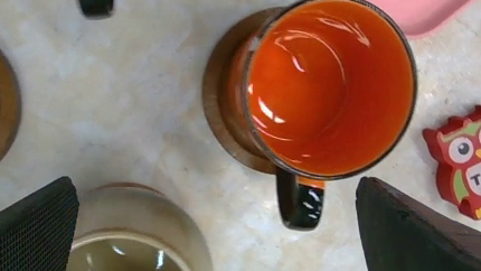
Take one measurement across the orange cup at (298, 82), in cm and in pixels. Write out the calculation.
Real size ≈ 8.8 cm
Opposite edges: (252, 37), (377, 161)
Apparent size = √((377 − 252)² + (161 − 37)²) = 176 px
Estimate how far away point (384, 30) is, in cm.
24.0
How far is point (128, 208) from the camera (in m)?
0.252
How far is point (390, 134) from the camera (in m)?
0.244
